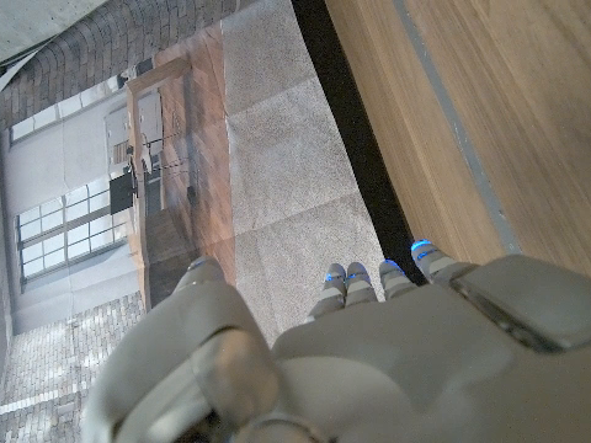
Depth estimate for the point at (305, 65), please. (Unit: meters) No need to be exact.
about 0.55 m

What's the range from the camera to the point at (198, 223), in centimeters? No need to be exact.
about 51 cm

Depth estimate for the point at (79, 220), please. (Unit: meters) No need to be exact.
about 0.57 m

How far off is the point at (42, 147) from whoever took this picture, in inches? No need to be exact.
about 26 in

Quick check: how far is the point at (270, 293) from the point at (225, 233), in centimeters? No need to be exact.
about 13 cm

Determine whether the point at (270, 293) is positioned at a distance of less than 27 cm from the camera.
no

